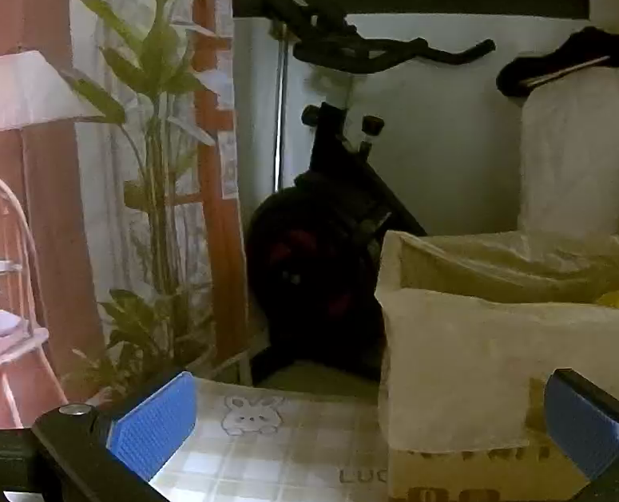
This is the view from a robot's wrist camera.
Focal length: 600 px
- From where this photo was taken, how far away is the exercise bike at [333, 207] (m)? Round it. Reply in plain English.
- The z-distance from the camera to the exercise bike at [333, 207] is 1.48 m.
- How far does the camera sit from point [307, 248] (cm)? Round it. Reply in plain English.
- The range from the camera to point [307, 248] is 157 cm.
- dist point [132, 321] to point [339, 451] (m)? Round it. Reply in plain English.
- Measured point to point, point [132, 321] and point [339, 451] are 0.67 m apart.
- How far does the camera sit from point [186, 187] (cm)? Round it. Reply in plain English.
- Looking through the camera, point [186, 187] is about 121 cm away.
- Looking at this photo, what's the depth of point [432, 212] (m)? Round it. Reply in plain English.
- The estimated depth of point [432, 212] from the camera is 1.66 m.
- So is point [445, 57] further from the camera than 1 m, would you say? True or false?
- true
